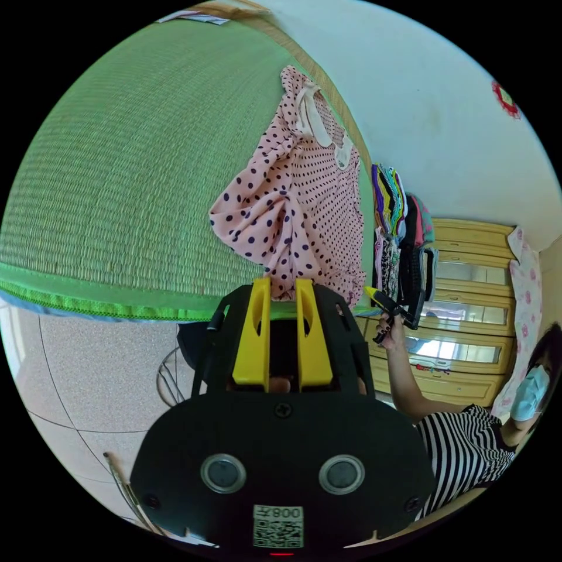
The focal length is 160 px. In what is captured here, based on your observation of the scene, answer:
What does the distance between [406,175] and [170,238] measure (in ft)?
5.75

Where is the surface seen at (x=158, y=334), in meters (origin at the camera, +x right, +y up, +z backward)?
(-0.642, -0.249, -0.691)

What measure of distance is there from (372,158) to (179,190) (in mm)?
1505

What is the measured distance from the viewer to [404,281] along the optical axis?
1234 mm

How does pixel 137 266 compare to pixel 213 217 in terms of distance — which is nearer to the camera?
pixel 137 266

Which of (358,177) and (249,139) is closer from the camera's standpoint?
(249,139)

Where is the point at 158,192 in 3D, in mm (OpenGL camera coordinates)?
(-135, 102, -131)

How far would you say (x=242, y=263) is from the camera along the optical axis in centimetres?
22.3

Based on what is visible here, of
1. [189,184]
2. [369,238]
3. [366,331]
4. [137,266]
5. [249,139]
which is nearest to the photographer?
[137,266]

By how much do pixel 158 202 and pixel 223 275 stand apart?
0.12m

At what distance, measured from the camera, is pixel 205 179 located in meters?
0.17

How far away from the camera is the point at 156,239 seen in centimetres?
13.8

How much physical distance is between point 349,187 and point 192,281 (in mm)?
685

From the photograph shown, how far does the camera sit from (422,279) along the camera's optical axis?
1134 mm

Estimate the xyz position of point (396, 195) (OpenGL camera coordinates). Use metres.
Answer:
(0.793, 0.633, -0.888)

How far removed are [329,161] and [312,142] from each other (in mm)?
113

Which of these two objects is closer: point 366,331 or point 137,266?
point 137,266

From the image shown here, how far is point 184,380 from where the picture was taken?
0.80 m

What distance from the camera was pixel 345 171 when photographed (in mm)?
528

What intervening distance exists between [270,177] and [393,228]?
1254mm

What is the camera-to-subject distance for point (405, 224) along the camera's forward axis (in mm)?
1243

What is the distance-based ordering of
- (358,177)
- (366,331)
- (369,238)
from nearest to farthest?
(358,177), (369,238), (366,331)

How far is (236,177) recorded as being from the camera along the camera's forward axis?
0.19 meters
